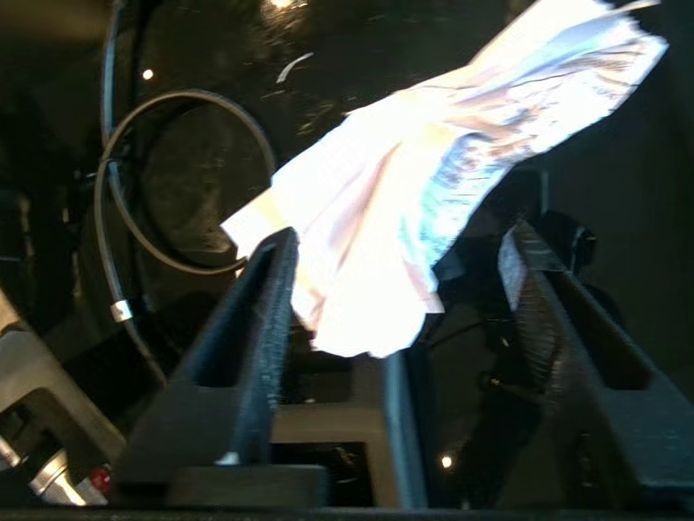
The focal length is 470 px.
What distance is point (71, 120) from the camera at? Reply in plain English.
The depth of point (71, 120) is 26.1 centimeters.
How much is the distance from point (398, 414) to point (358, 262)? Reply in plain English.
Point (398, 414) and point (358, 262) are 7.1 centimeters apart.
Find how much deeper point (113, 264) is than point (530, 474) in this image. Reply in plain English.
From the camera, point (113, 264) is more distant than point (530, 474) by 4.8 centimeters.
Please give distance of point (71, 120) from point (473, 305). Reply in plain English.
The actual distance between point (71, 120) and point (473, 305) is close to 23.9 centimeters.
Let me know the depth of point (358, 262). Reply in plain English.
Point (358, 262) has a depth from the camera of 15.3 centimeters.
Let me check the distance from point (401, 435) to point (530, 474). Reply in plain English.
The distance separating point (401, 435) and point (530, 474) is roughly 7.9 centimeters.
